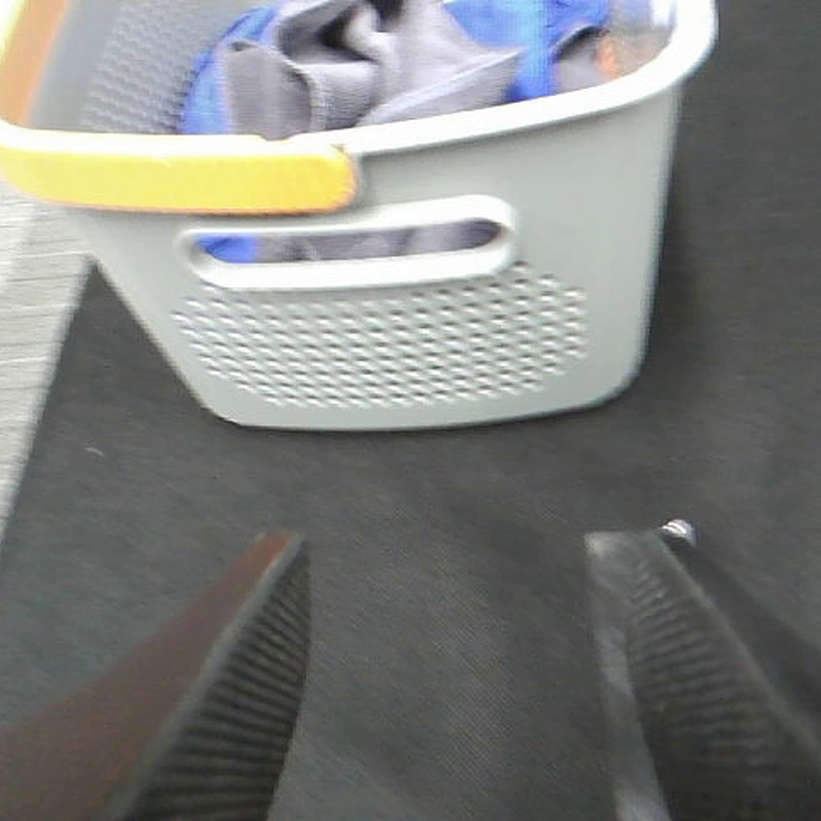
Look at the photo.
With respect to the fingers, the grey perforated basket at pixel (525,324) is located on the right.
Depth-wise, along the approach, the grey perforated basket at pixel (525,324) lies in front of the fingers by 9.1 in.
